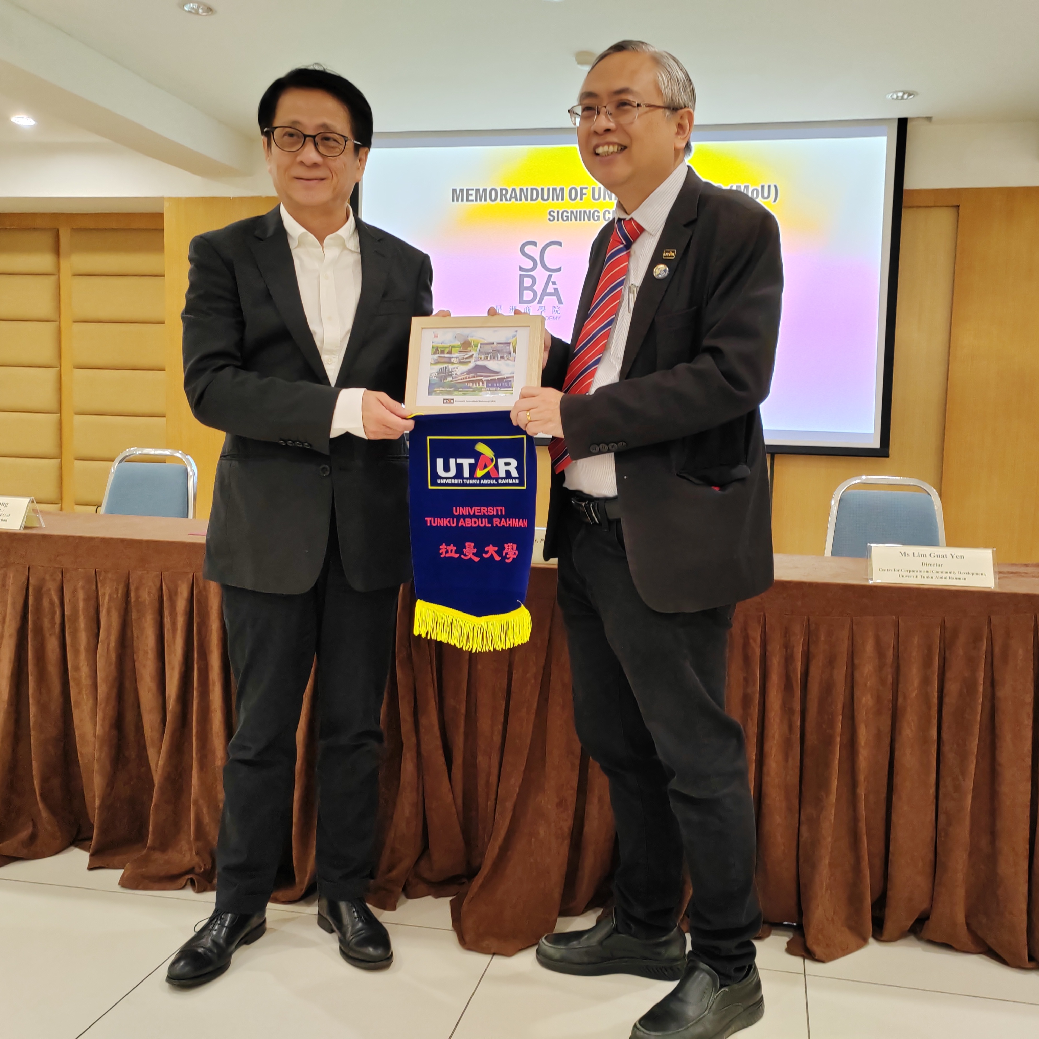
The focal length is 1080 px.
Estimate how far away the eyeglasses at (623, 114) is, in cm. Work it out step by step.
Opposite edges: (569, 117), (677, 107)
Actual size ≈ 18.5 cm
Apparent size = √((677 − 569)² + (117 − 107)²) = 108 px
Depth = focal length × actual size / apparent size = 1080 × 18.5 / 108 = 185.0 cm
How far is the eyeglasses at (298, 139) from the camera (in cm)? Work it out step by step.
Opposite edges: (263, 131), (352, 142)
Actual size ≈ 15.7 cm
Apparent size = √((352 − 263)² + (142 − 131)²) = 90 px
Depth = focal length × actual size / apparent size = 1080 × 15.7 / 90 = 188.4 cm
